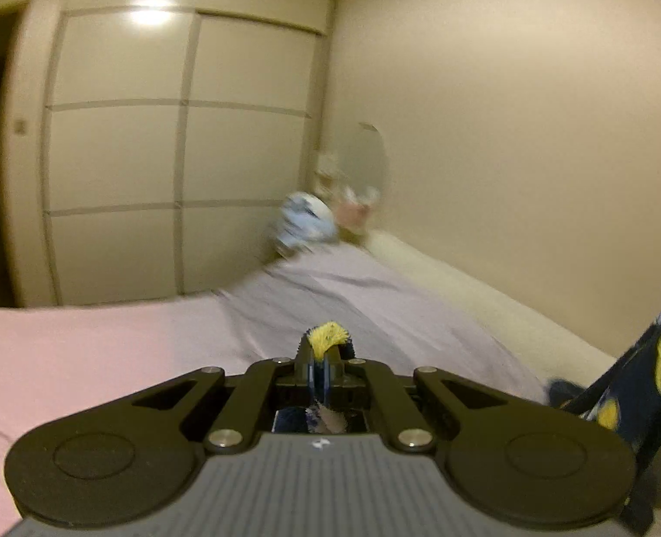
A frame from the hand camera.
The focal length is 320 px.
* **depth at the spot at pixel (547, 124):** 82.6 centimetres.
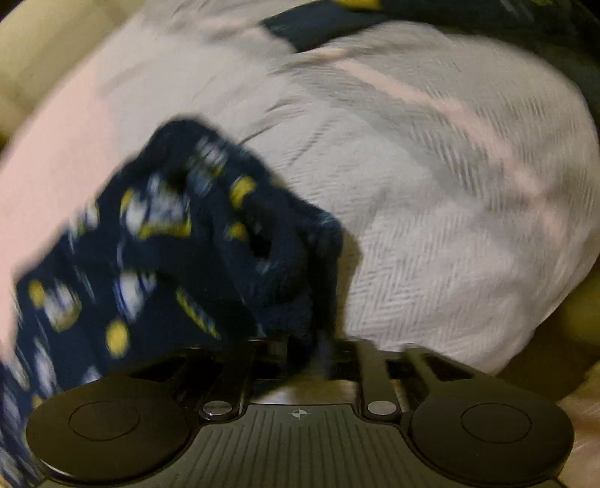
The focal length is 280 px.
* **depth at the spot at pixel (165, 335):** 16.4 centimetres.
